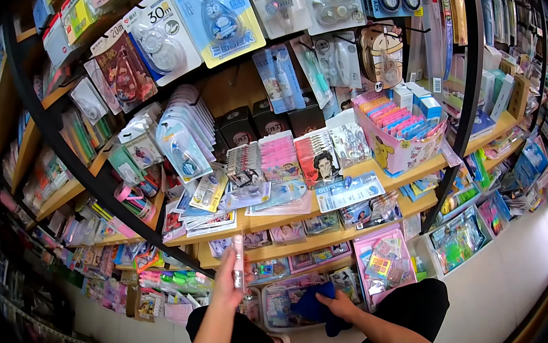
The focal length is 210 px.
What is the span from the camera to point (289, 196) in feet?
1.595

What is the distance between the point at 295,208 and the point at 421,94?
423 millimetres

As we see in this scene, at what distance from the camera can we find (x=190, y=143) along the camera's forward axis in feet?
1.239

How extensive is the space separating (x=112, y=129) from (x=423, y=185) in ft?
3.335

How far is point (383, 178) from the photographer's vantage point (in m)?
0.440

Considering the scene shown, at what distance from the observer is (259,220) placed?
48.7cm

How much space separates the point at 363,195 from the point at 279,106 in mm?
280

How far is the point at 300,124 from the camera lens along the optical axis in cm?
48.4

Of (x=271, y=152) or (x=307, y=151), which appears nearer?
(x=307, y=151)

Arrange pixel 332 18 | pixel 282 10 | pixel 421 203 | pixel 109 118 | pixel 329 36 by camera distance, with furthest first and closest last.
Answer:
pixel 421 203 → pixel 109 118 → pixel 329 36 → pixel 332 18 → pixel 282 10

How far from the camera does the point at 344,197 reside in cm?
44.7

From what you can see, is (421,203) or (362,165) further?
(421,203)

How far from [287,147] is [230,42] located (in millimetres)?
299

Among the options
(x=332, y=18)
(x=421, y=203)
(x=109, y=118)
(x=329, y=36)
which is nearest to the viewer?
(x=332, y=18)

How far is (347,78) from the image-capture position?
0.432 meters

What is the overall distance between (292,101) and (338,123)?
0.554 ft

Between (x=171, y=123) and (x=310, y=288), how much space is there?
1.589 feet

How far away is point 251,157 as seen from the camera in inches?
20.66

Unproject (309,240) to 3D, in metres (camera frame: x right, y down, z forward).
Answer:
(0.114, 0.220, 0.626)

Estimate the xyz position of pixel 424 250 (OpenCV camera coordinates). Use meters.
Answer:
(0.688, 0.372, 0.703)

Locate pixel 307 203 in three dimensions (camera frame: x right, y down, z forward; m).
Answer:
(0.079, 0.075, 0.473)

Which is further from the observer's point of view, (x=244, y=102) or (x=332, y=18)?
(x=244, y=102)

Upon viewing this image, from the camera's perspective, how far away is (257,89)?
54.0 centimetres
